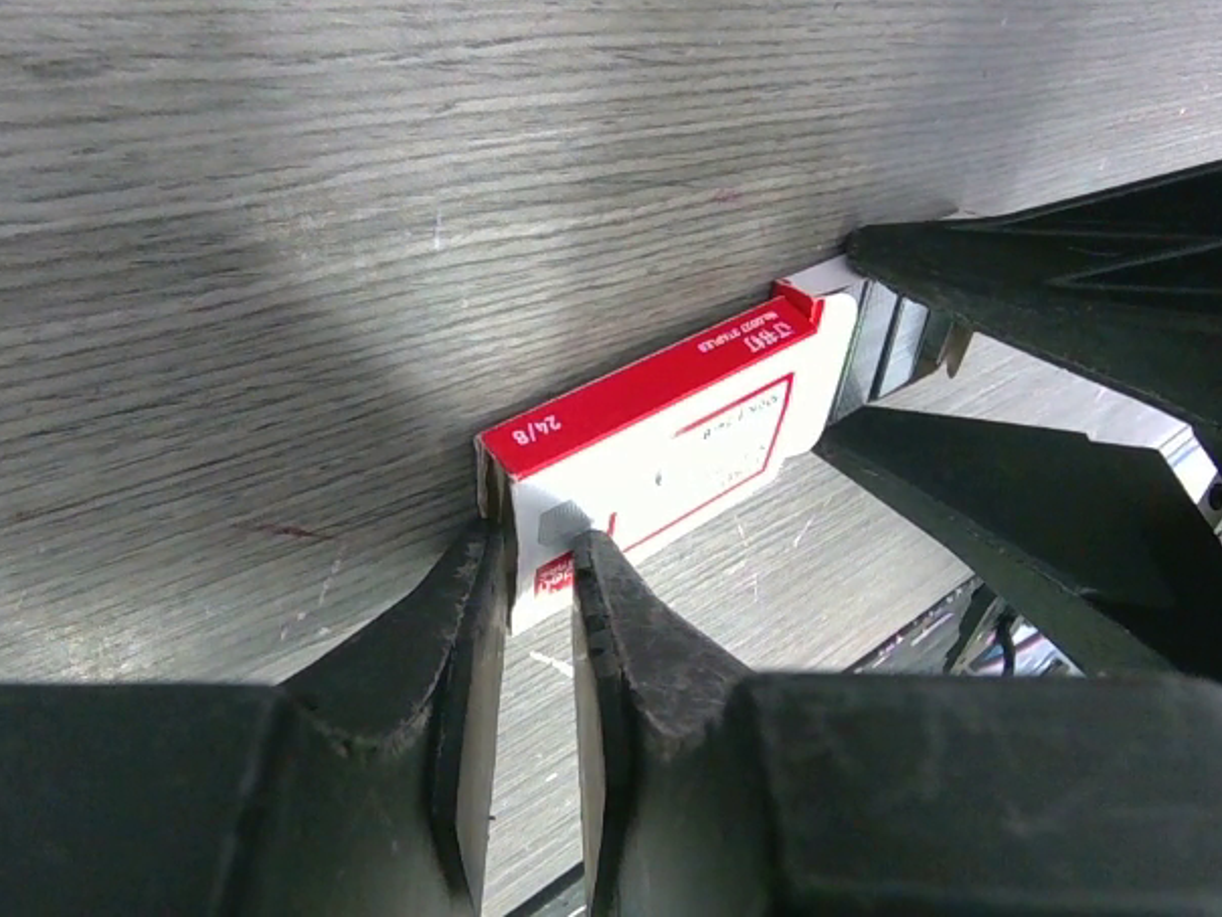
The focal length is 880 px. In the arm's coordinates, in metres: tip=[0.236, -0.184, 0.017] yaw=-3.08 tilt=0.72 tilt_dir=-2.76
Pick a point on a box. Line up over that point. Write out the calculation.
Box: at (656, 446)
Spot straight below the gripper: (531, 541)
Error right in the picture: about 0.021 m
Error up in the picture: about 0.015 m
Picture right, in the arm's axes = (cos(yaw), sin(yaw)) = (cos(-3.08), sin(-3.08)) = (-0.998, -0.062)
Picture up, in the arm's axes = (-sin(yaw), cos(yaw)) = (0.062, -0.998)
Move = error right * picture right + error up * picture up = 0.021 * (-0.998, -0.062) + 0.015 * (0.062, -0.998) = (-0.020, -0.016) m
Target = tip + move = (0.236, -0.184) + (-0.020, -0.016) = (0.216, -0.200) m
Distance to move = sqrt((-0.020)^2 + (-0.016)^2) = 0.026 m
Already lined up (within 0.02 m)? 0.026 >= 0.02, so no
